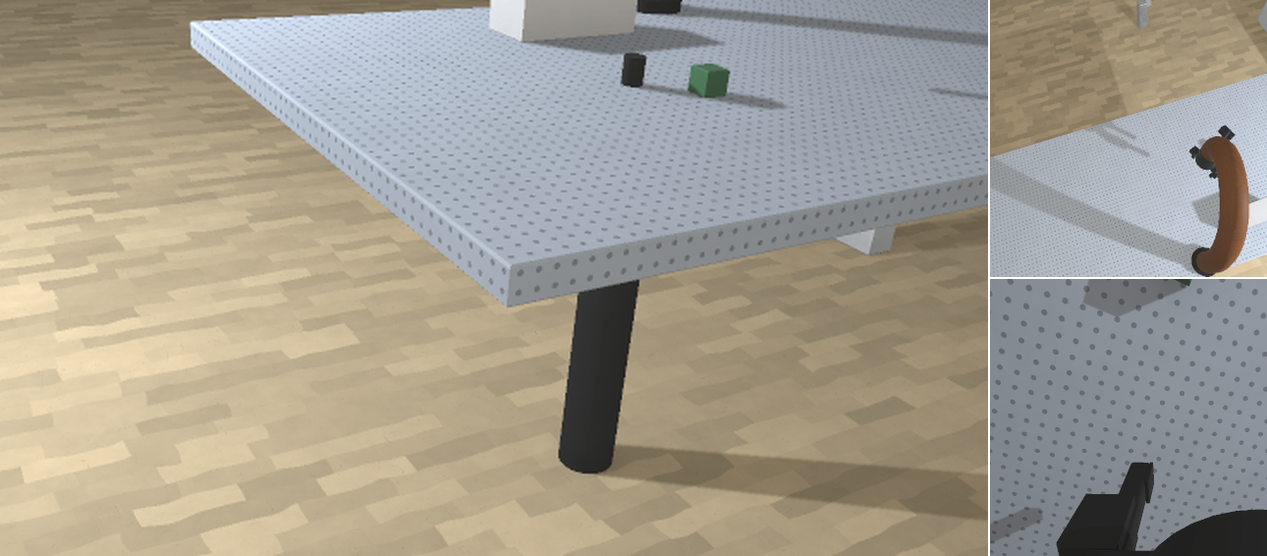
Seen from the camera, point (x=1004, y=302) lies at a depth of 21.9 cm.
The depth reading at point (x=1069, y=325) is 21.4 cm.
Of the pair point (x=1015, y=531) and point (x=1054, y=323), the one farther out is point (x=1015, y=531).
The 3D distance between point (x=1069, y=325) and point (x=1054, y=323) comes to 1.2 cm.
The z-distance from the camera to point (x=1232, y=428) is 21.6 cm.
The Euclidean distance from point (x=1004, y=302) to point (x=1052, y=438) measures 11.8 cm.
